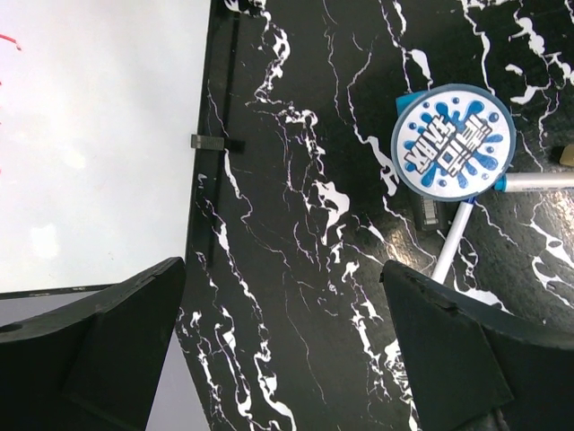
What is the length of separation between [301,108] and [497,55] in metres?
0.156

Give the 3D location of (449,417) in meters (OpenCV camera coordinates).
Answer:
(0.042, 0.051, 0.089)

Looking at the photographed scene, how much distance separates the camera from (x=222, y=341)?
381 millimetres

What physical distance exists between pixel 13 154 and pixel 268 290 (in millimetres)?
240

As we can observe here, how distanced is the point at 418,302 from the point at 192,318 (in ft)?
1.097

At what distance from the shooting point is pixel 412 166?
7.94 inches

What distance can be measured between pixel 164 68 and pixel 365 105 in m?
0.181

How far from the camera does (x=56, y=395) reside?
0.067 meters

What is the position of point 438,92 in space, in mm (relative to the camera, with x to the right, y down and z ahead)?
(83, -70, 193)

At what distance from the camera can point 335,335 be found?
0.324 m

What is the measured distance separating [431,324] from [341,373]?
9.89 inches

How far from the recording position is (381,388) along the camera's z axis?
0.309 metres

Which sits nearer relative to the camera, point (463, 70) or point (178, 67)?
point (463, 70)

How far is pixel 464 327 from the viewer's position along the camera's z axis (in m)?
0.083

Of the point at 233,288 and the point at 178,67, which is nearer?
the point at 178,67

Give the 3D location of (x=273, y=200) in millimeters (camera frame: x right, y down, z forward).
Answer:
(-14, -17, 339)

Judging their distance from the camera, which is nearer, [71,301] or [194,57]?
[194,57]

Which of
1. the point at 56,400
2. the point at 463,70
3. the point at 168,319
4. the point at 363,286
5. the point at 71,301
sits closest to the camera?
the point at 56,400

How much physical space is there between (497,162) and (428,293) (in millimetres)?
121

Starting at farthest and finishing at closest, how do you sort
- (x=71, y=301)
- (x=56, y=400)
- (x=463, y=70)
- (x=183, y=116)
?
(x=71, y=301), (x=183, y=116), (x=463, y=70), (x=56, y=400)

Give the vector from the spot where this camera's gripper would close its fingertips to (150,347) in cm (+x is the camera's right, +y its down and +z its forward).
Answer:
(-4.3, 2.2, -3.6)

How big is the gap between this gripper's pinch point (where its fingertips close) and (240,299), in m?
0.231

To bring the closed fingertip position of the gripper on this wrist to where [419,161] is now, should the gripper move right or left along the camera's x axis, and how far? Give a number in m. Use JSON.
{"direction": "right", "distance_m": 0.077}

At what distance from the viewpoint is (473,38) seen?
256 mm

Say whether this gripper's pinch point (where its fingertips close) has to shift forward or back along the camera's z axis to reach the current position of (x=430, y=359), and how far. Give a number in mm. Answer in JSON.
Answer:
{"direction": "back", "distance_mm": 48}

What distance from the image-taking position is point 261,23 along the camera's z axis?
0.328 m

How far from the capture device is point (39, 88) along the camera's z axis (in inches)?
10.34
